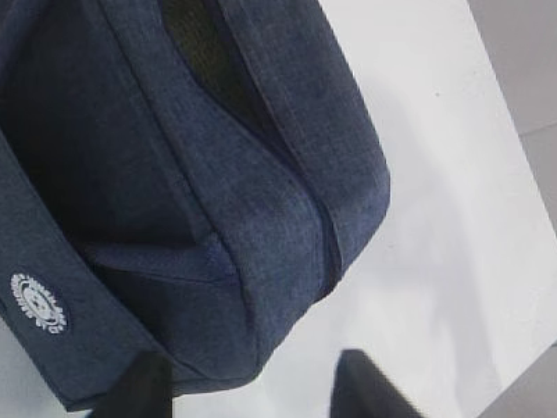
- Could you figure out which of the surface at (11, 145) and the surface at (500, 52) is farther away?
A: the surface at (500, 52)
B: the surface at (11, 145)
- A
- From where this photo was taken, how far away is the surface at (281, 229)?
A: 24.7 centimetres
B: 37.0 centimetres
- A
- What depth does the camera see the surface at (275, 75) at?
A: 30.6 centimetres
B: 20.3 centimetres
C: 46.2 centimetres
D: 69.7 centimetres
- A
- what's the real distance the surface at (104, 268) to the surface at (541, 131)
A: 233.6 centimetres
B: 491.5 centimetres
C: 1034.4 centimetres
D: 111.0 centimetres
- D
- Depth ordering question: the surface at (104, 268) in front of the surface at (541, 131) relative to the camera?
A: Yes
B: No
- A
